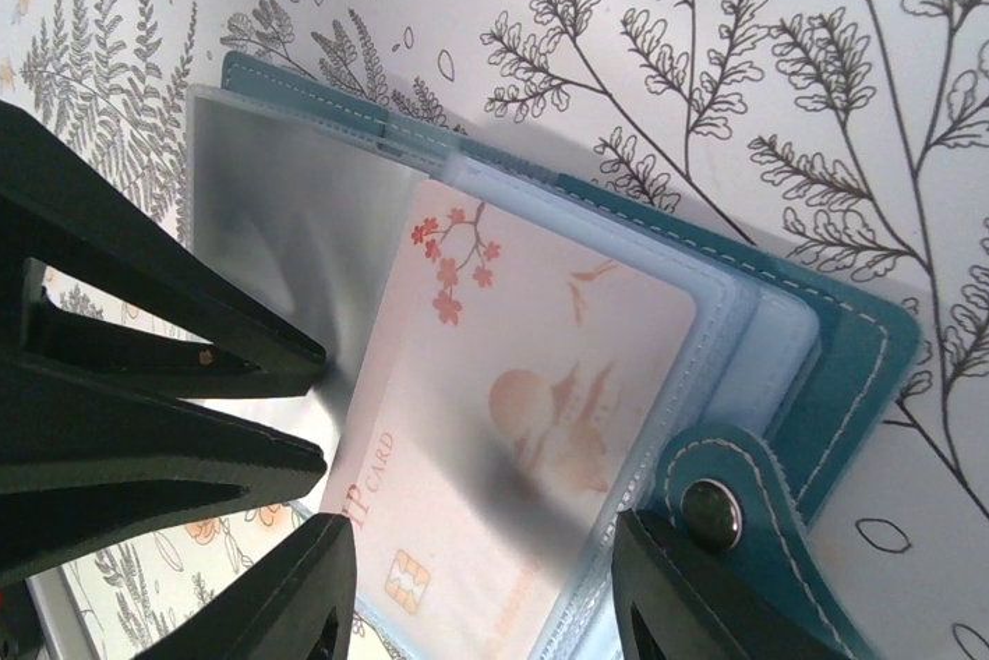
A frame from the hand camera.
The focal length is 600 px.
Prompt: If you want to line up with the card holder @ 811,339, is it a left or a right move? Tell me briefly.
Response: Right for the card holder @ 811,339.

Prompt: Required end-effector translation to the pale blossom-print VIP card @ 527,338? Tell me briefly.
Response: Looks like 0.2 inches right, 1.1 inches up and 0.7 inches forward.

Prompt: I'm the arm. In my wrist camera, how far is the card holder @ 811,339 above or below where I'm pointing? Answer in a sentence.
Response: I'd say 1.4 inches up.

